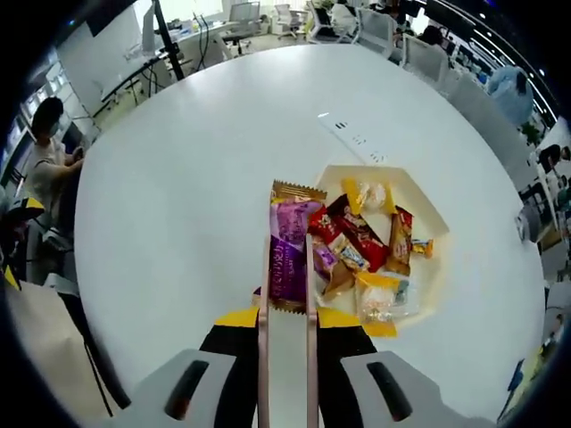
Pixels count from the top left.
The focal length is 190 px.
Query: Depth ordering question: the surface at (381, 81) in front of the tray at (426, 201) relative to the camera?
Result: No
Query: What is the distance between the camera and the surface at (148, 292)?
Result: About 18.4 centimetres.
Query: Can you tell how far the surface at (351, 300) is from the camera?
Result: The surface at (351, 300) sits about 18.1 centimetres away.
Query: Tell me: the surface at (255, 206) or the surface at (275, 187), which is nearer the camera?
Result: The surface at (275, 187), by the look of it.
